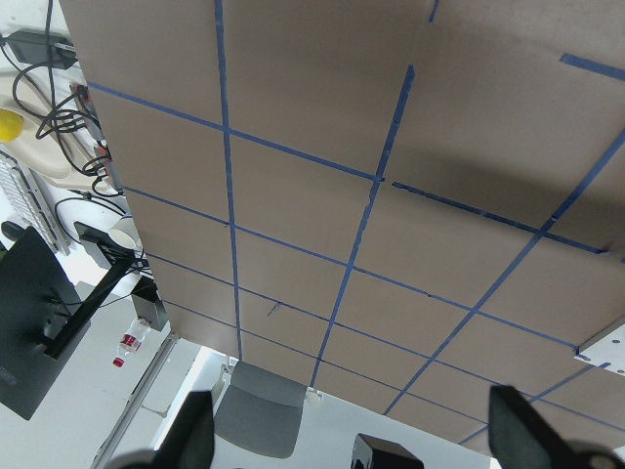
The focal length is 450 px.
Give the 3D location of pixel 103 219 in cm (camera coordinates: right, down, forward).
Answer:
(-55.2, -4.0, 118.5)

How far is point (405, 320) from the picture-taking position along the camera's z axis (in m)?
0.931

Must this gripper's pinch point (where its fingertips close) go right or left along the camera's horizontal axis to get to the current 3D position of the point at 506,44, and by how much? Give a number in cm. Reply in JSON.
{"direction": "right", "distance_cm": 18.2}

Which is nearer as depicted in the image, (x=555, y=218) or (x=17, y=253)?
(x=555, y=218)

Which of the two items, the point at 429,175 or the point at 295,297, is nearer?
the point at 429,175

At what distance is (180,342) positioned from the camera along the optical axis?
148.7cm

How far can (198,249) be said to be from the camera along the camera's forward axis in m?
0.992

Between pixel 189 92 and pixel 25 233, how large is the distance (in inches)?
24.62

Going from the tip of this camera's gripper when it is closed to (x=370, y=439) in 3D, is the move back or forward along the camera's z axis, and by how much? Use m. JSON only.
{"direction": "forward", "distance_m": 0.104}

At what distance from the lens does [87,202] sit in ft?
3.753

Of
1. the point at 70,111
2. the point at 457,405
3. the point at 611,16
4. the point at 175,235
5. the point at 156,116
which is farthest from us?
the point at 457,405

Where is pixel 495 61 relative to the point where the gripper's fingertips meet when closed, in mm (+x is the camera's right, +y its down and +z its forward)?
(177, -239, 314)

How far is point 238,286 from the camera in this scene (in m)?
1.066

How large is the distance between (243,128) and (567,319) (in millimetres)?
611

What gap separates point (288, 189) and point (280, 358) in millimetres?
725

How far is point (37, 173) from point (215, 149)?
0.650 metres

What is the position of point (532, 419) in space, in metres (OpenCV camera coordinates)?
(0.058, 0.049, 0.121)

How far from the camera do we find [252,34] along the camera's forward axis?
1.792 feet

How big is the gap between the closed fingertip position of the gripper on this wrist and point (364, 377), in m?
1.116

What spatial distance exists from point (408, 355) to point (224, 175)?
59.1cm

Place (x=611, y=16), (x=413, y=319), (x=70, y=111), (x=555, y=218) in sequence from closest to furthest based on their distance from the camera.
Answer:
(x=611, y=16), (x=555, y=218), (x=70, y=111), (x=413, y=319)

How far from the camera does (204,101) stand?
0.654m

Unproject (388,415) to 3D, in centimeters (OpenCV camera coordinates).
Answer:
(22.4, 55.2, 138.4)

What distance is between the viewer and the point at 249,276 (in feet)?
3.298

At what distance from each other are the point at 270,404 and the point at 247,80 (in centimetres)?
199.0

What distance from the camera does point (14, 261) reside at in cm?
99.3

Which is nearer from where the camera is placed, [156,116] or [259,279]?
[156,116]
